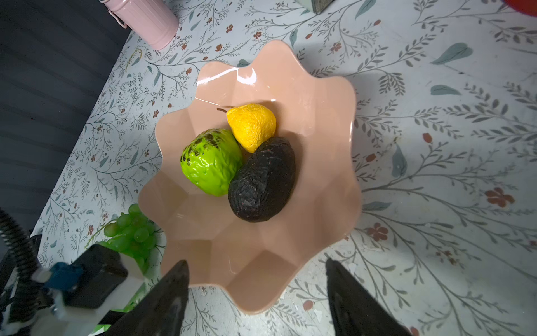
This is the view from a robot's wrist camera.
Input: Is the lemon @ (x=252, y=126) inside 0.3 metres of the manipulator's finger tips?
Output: yes
